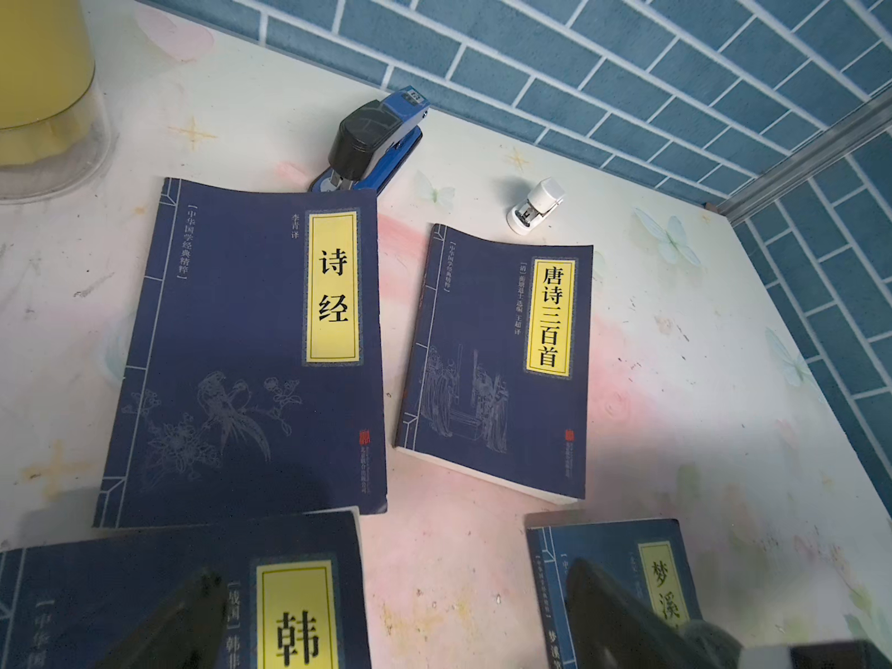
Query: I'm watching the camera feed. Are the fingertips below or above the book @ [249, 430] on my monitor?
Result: Below
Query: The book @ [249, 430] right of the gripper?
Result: No
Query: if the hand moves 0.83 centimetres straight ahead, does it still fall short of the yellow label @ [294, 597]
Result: Yes
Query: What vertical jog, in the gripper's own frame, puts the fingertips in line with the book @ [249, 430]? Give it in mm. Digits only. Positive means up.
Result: -28
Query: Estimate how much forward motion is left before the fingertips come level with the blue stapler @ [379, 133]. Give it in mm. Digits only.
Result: 215
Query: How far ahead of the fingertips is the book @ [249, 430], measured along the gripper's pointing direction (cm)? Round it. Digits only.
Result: 9
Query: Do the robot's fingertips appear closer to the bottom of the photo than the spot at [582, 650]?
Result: No
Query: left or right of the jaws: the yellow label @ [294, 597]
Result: left
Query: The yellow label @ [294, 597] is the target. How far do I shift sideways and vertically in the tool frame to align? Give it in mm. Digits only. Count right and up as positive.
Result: [-36, -43]
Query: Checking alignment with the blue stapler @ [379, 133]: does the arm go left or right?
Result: left
